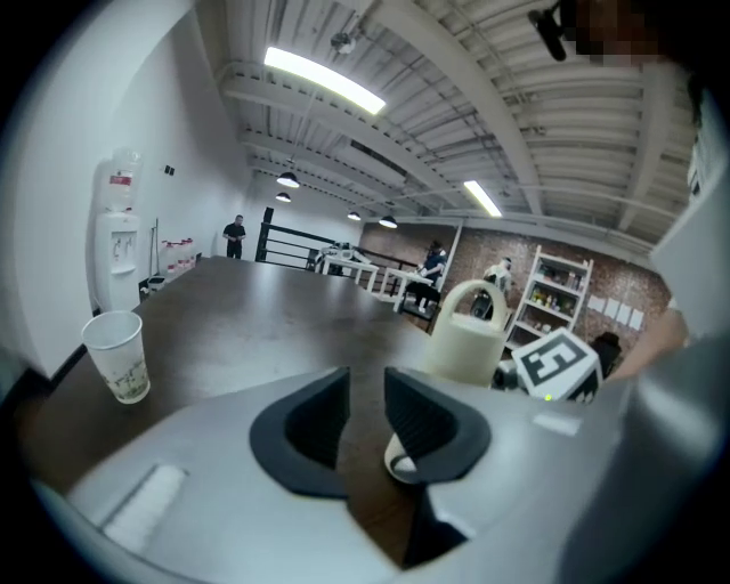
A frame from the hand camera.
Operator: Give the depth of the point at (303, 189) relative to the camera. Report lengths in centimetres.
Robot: 539.3 centimetres
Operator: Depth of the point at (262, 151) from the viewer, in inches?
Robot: 143.7 inches
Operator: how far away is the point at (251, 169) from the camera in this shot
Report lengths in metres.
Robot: 4.396 metres
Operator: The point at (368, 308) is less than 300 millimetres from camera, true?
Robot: No
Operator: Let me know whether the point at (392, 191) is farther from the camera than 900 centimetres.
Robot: No
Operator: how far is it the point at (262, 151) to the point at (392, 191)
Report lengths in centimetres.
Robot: 396.1 centimetres
